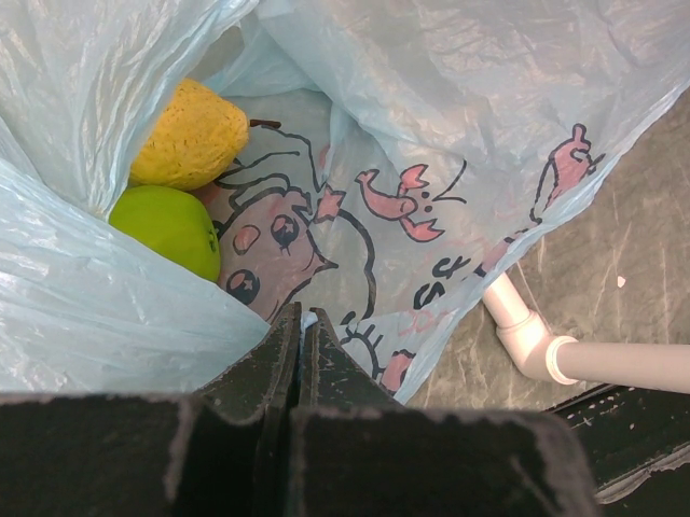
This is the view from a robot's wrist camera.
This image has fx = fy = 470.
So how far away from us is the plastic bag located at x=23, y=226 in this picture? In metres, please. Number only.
0.132
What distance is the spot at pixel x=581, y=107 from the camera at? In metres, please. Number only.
0.258
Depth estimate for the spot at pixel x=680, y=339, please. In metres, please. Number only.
0.416
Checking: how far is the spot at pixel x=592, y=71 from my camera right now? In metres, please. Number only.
0.254
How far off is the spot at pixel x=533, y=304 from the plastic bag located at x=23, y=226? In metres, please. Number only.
0.353
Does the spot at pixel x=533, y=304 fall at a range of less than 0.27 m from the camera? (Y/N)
N
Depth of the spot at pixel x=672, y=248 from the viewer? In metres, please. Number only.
0.429
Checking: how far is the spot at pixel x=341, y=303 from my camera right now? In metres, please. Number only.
0.314
